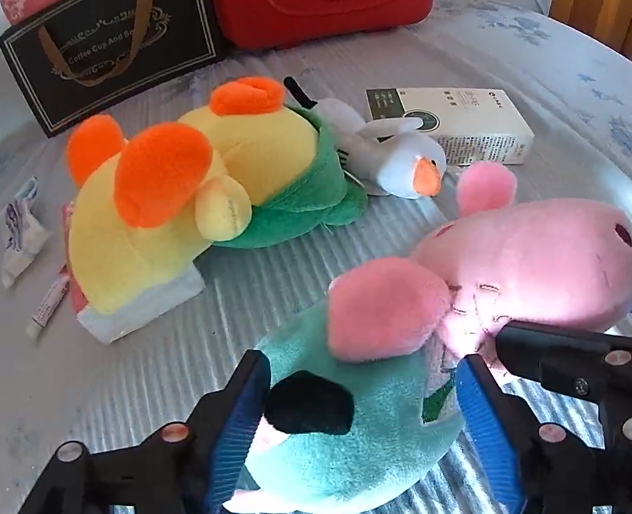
1. Find the depth of the white goose plush at [404, 166].
25.5 cm
2. Find the depth of the point at [587, 5].
52.5 cm
3. Find the depth of the black gift bag at [115, 37].
36.7 cm
4. Find the depth of the yellow duck plush at [158, 215].
15.5 cm
5. Find the depth of the white carton at [459, 123].
28.7 cm
6. Find the depth of the pig plush at [533, 258].
10.2 cm
7. please estimate depth for the point at [305, 394]
10.7 cm
